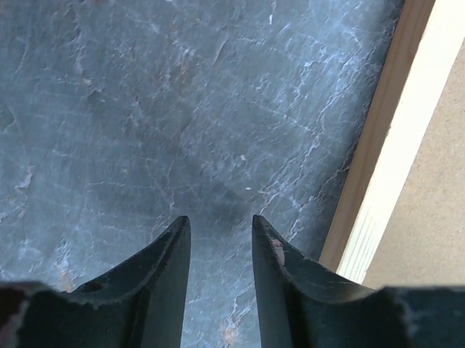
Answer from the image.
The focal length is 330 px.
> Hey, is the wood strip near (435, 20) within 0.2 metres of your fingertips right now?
yep
